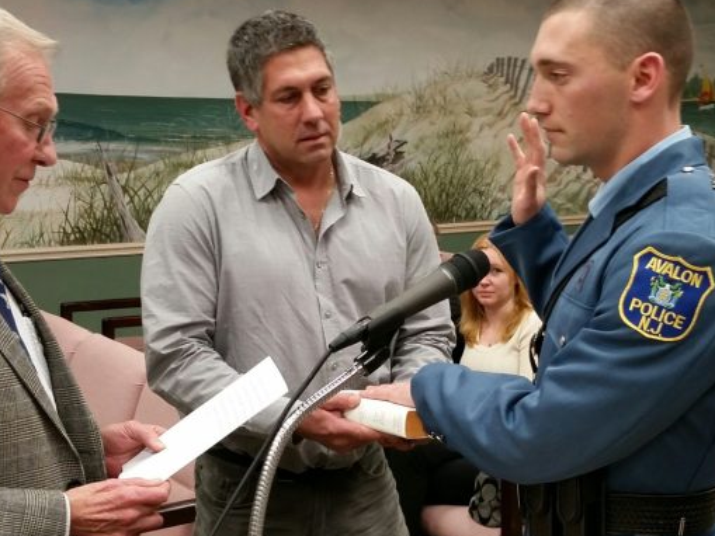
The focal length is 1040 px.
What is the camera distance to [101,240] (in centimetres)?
616

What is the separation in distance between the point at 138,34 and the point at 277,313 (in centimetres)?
470

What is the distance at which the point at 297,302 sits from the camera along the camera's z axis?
1.90 m

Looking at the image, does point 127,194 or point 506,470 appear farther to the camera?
point 127,194

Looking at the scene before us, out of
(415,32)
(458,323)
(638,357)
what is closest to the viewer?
(638,357)

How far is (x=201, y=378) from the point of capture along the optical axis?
1.81 metres

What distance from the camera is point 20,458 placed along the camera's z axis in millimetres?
1398

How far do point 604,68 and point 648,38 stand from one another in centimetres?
7

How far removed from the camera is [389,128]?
23.8ft

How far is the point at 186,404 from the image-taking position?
185 centimetres

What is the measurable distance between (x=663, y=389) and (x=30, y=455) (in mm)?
830

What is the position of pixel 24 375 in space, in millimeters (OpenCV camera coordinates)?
(-440, 143, 1393)

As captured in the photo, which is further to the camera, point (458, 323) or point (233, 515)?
point (458, 323)

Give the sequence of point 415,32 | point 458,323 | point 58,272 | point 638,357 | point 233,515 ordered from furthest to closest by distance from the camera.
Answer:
point 415,32 > point 58,272 > point 458,323 > point 233,515 > point 638,357

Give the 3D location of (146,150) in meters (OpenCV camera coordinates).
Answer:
(-1.25, -0.70, 6.29)

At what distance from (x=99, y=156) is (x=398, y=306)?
525cm

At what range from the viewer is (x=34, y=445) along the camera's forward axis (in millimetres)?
1414

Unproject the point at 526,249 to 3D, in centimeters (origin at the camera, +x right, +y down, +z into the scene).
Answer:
(26, -3, 158)

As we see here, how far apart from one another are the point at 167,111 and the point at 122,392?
3.65 m

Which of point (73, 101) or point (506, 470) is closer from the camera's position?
point (506, 470)

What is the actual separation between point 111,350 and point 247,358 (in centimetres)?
137

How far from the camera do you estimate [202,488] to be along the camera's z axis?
2.01 metres

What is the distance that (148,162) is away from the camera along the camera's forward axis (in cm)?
629
